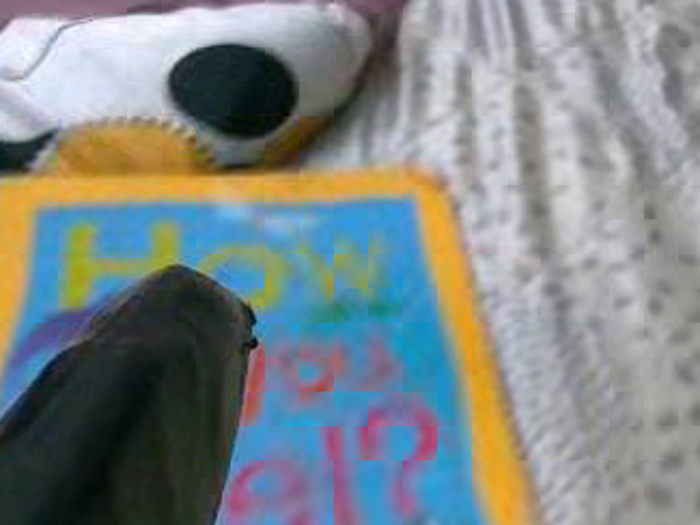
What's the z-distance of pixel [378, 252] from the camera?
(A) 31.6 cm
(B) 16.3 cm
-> (A)
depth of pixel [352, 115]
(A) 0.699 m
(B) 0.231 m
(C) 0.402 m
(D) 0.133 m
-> (C)
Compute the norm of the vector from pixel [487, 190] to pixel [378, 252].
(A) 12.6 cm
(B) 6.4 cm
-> (B)
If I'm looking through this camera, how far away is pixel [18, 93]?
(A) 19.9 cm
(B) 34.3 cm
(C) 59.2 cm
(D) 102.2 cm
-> (B)
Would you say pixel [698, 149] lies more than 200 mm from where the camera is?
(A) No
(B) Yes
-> (B)
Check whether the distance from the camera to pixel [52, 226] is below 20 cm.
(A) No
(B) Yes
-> (A)
